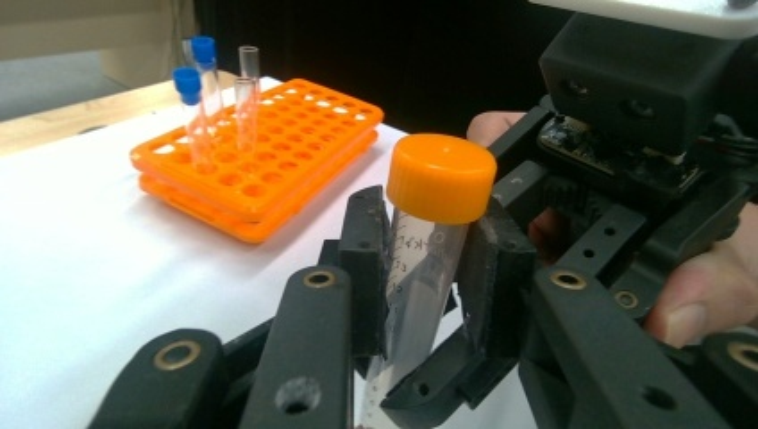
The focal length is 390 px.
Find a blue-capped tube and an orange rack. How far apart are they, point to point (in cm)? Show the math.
Blue-capped tube: at (188, 84), depth ≈ 24.2 cm
Orange rack: at (317, 124), depth ≈ 39.9 cm
Gap across the image ≈ 5.8 cm
Depth gap = 39.9 − 24.2 = 15.7 cm
Total distance = √(gap across the image² + depth gap²) = √(5.8² + 15.7²) = 16.7 cm
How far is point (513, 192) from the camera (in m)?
0.128
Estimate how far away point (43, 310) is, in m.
0.234
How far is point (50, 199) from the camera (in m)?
0.306
